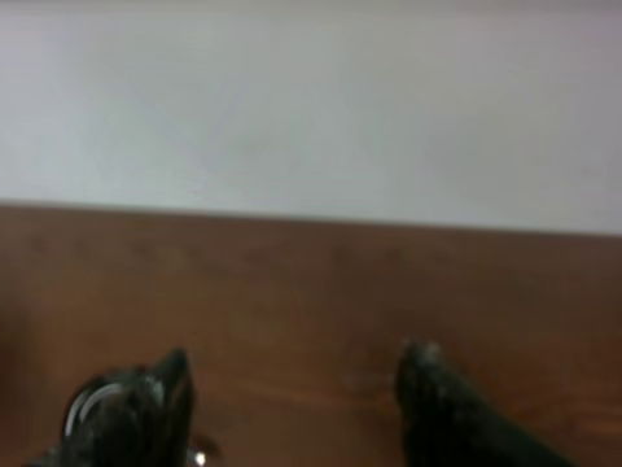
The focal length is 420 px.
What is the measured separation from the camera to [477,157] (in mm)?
664

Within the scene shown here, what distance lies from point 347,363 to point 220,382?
0.162 metres

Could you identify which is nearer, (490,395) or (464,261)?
(490,395)

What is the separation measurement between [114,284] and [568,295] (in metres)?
0.677

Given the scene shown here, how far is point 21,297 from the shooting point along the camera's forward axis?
0.608 metres

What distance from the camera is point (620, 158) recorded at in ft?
2.137

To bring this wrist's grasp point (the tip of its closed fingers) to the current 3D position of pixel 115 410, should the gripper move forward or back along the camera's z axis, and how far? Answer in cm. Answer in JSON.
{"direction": "back", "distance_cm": 3.1}

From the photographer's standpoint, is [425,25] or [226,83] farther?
[226,83]

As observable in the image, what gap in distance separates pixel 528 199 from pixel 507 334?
0.248 meters

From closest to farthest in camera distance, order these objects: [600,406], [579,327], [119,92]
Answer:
[600,406] < [579,327] < [119,92]

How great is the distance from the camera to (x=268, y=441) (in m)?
0.467

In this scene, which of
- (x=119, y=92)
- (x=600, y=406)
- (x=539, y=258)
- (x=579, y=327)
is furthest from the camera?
(x=539, y=258)

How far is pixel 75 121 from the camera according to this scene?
665mm

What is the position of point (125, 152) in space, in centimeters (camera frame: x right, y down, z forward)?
(-31.8, -13.8, 69.8)

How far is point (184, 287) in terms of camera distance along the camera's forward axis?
629 millimetres

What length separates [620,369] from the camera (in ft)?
1.786

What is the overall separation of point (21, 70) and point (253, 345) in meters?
0.547

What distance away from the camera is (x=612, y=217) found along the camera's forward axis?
720 millimetres

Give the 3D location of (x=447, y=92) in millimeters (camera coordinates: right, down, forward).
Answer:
(191, -198, 601)

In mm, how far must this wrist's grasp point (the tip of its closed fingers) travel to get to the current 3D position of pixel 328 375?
458

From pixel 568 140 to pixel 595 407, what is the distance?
0.367 metres

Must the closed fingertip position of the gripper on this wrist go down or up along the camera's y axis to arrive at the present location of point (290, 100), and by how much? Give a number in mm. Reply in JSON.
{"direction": "up", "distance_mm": 231}

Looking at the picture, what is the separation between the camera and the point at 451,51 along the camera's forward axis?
0.565m

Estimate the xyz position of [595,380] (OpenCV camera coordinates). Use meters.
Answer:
(0.347, 0.180, 0.532)

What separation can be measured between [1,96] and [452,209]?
76.7 cm

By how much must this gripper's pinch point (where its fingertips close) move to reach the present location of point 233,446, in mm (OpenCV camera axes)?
(-80, 203, 368)
